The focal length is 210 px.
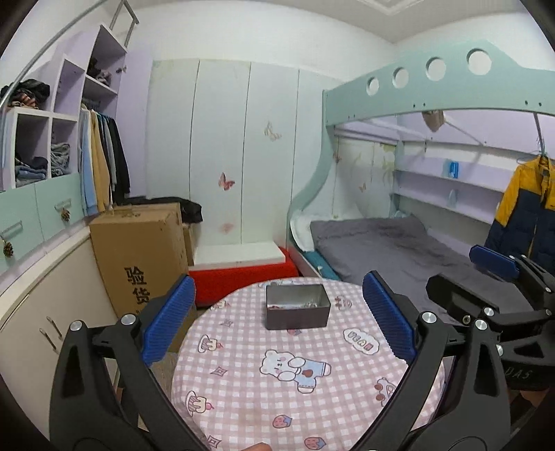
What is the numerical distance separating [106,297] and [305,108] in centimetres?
185.1

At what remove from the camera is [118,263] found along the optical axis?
774 millimetres

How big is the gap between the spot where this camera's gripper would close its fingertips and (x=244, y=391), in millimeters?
307

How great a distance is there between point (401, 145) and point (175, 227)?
2.096 meters

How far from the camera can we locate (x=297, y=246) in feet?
5.154

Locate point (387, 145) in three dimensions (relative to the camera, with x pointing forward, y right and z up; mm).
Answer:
(1840, 1071, 666)

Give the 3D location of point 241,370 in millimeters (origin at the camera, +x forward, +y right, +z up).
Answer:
(315, -70, -290)

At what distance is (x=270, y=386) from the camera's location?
0.284 metres

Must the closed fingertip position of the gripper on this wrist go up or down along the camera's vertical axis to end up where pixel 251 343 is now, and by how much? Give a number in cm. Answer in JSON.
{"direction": "down", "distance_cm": 23.7}

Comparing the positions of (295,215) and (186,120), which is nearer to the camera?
(186,120)

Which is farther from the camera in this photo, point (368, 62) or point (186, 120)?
point (368, 62)

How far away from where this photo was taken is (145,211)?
91.9cm

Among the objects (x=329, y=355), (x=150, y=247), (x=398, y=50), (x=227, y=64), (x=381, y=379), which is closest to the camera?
(x=381, y=379)

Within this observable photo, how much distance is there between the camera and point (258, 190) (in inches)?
63.76

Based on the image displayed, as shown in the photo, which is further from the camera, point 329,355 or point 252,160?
point 252,160

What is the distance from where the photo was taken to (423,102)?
0.691 metres

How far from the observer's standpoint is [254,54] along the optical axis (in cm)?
132.5

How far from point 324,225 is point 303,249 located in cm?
23.0

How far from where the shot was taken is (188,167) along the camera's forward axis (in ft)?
4.664

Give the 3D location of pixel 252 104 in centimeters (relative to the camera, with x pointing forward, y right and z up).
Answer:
(143.0, -19.3, 80.6)

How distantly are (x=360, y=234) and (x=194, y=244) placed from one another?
121.9 cm

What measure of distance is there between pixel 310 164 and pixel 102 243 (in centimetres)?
152.4

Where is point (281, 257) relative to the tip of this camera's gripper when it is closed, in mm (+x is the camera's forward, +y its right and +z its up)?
(1339, 16, -272)

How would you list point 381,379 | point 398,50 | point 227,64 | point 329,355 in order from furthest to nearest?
point 398,50
point 227,64
point 329,355
point 381,379

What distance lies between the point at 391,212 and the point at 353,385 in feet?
6.812

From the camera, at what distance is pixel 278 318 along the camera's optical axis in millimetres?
423

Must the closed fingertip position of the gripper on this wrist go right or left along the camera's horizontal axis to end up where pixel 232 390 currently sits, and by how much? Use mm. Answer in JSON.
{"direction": "left", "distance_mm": 80}
